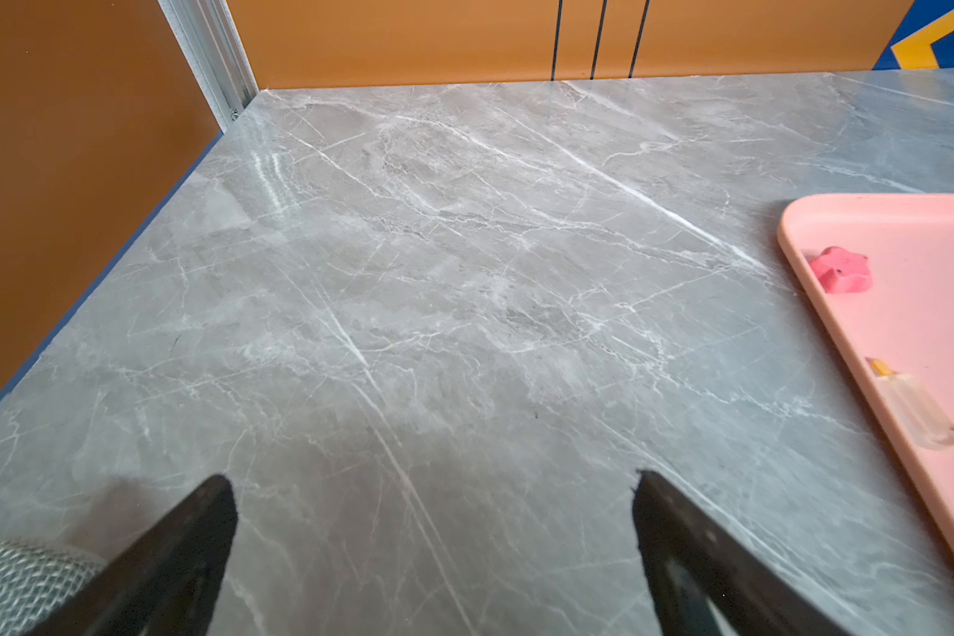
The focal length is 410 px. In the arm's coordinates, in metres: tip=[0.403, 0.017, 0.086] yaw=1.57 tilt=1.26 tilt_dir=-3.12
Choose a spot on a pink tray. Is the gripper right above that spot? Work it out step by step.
Pink tray: pixel (924, 312)
Where the gripper would land: (450, 568)
Gap right in the image ≈ 0.219 m
Gap up in the image ≈ 0.086 m
Image right, in the arm's axes = (cos(yaw), sin(yaw)) = (cos(1.57), sin(1.57)) = (0.001, 1.000)
Image up, in the arm's axes = (-sin(yaw), cos(yaw)) = (-1.000, 0.001)
Move = gap right · image right + gap up · image up = 0.219 · (0.001, 1.000) + 0.086 · (-1.000, 0.001) = (-0.086, 0.219) m
Target = tip + move = (0.403, 0.017) + (-0.086, 0.219) = (0.317, 0.236) m
Length of the move = √((-0.086)² + 0.219²) = 0.235 m
Lined up (within 0.02 m)? 0.235 ≥ 0.02, so no
